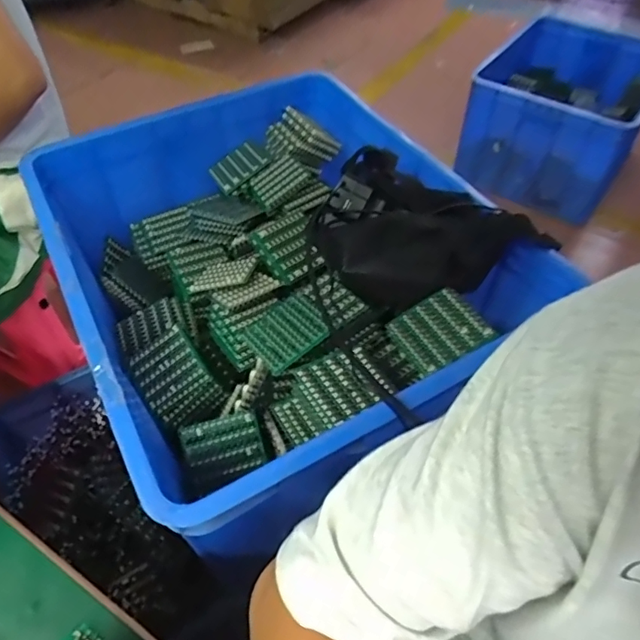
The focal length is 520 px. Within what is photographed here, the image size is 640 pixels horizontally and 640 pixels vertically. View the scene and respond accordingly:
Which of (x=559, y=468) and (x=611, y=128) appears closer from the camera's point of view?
(x=559, y=468)

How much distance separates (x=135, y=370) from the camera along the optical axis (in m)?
0.640

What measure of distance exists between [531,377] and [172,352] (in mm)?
498

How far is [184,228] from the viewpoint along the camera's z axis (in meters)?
0.797

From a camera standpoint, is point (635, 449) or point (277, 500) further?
point (277, 500)

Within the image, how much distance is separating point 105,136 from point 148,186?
0.110 m

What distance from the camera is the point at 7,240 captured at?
0.824m

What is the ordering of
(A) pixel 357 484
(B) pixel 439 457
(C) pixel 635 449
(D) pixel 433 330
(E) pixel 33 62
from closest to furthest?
(C) pixel 635 449, (B) pixel 439 457, (A) pixel 357 484, (D) pixel 433 330, (E) pixel 33 62

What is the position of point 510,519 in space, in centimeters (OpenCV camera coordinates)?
(8.3, 8.7, 22.6)

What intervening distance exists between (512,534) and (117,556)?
26.16 inches

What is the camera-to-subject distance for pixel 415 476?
25.3 centimetres

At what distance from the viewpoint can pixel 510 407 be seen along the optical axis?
0.724ft

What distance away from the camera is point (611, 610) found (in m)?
0.269

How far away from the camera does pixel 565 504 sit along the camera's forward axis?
0.693ft

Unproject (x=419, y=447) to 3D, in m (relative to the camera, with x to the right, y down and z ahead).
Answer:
(0.052, 0.066, 0.268)

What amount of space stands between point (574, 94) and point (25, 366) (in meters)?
2.077

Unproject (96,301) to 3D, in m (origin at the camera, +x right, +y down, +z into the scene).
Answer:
(-0.309, -0.025, 0.711)

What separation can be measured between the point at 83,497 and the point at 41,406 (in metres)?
0.257

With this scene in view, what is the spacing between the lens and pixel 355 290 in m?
0.620

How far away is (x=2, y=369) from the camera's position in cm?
115.9

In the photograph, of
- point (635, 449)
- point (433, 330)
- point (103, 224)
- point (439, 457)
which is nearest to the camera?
point (635, 449)

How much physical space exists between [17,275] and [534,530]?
870mm

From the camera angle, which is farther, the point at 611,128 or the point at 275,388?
the point at 611,128
